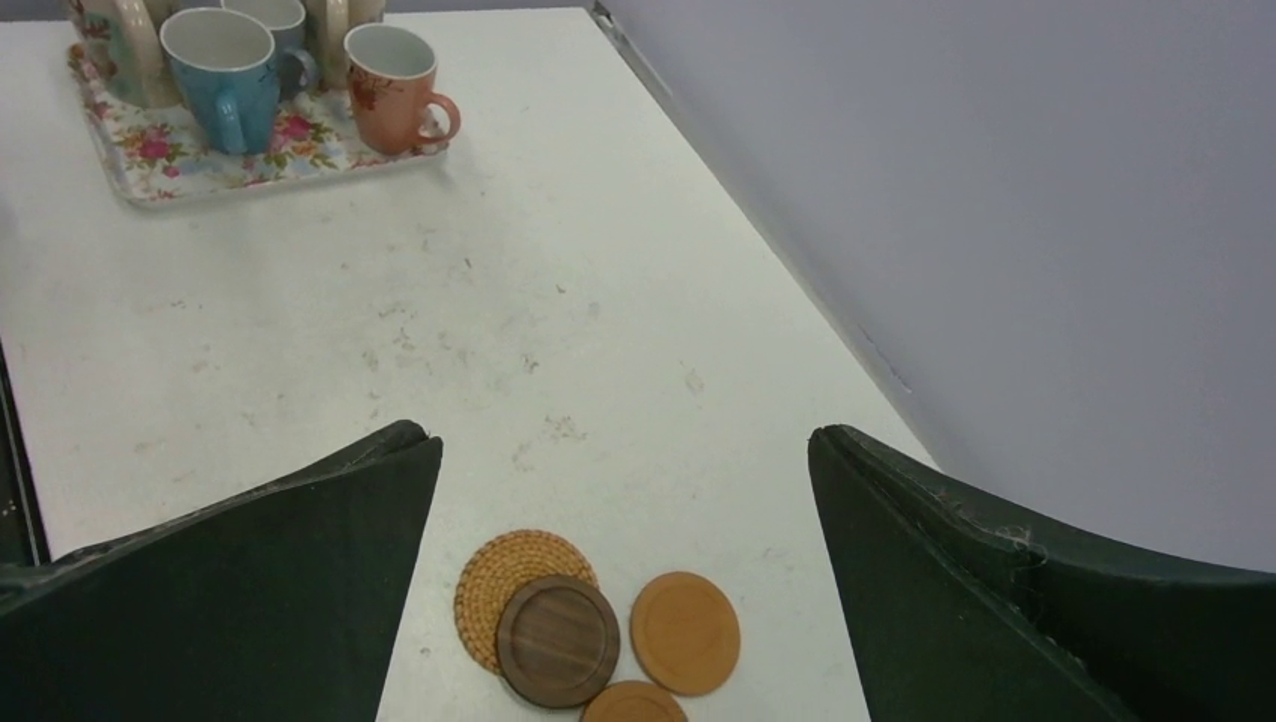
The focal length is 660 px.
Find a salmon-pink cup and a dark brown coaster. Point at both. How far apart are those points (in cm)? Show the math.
Salmon-pink cup: pixel (391, 56), depth ≈ 61.8 cm
Dark brown coaster: pixel (560, 630), depth ≈ 46.3 cm
Gap across the image ≈ 51.4 cm
Depth gap = 61.8 - 46.3 = 15.5 cm
Distance = sqrt(gap across the image^2 + depth gap^2) = sqrt(51.4^2 + 15.5^2) = 53.7 cm
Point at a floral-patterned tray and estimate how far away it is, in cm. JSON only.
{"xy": [161, 164], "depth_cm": 57.6}
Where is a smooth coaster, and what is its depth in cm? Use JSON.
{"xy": [683, 624], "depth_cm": 50.3}
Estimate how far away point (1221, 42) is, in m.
0.43
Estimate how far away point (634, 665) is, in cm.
47.9
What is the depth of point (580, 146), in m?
0.78
